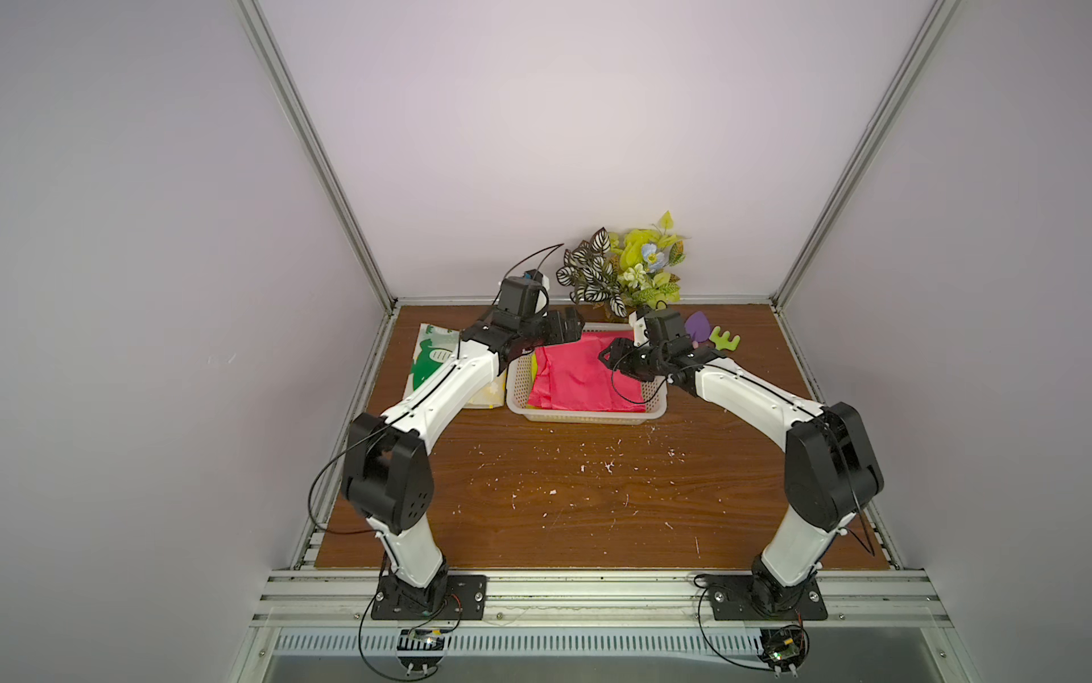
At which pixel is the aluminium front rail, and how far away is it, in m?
(673, 597), 0.760 m
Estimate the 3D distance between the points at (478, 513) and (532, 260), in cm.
53.8
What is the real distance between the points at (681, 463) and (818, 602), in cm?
32.6
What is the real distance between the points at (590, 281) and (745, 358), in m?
0.491
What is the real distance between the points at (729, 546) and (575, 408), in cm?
40.2
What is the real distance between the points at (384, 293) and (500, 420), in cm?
55.7
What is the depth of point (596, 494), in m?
0.875
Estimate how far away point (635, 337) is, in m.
0.831
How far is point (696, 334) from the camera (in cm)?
115.0
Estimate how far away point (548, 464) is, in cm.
91.9
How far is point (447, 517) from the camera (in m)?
0.857
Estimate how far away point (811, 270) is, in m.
1.132
